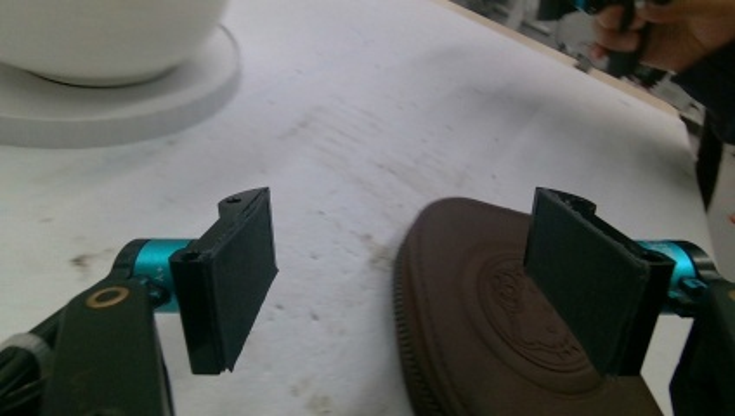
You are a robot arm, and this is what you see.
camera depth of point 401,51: 13.6in
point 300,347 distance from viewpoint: 5.3in
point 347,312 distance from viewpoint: 5.8in
